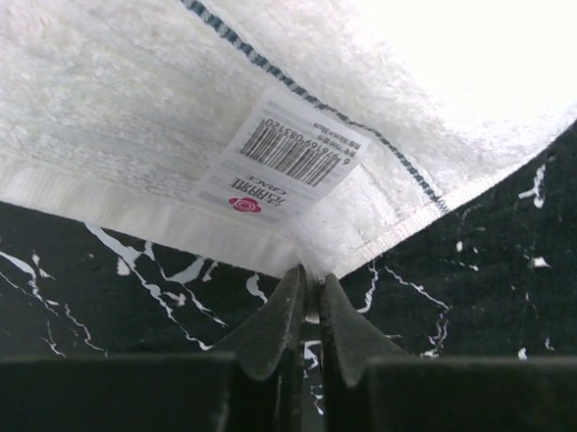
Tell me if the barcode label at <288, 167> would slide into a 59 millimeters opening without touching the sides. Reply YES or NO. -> YES.
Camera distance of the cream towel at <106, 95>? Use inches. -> 4.3 inches.
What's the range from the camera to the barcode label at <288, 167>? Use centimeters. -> 12.7 centimeters.
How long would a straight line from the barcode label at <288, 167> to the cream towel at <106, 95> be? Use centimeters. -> 5.2 centimeters.
